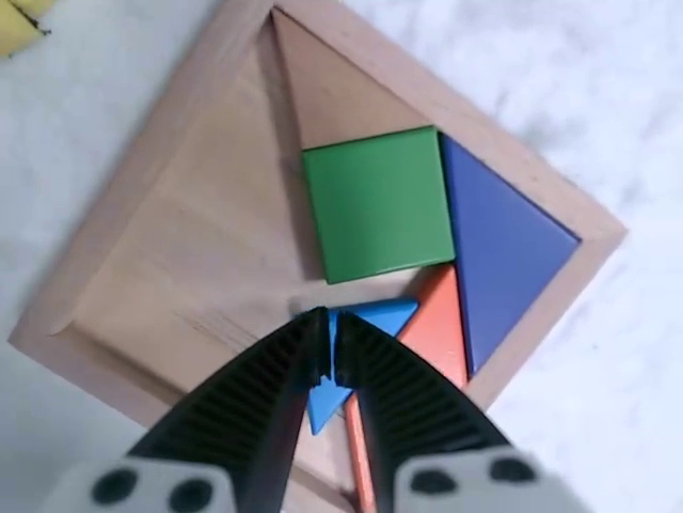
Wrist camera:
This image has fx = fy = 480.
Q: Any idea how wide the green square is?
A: 34 millimetres
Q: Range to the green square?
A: 123 millimetres
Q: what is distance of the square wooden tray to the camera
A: 131 millimetres
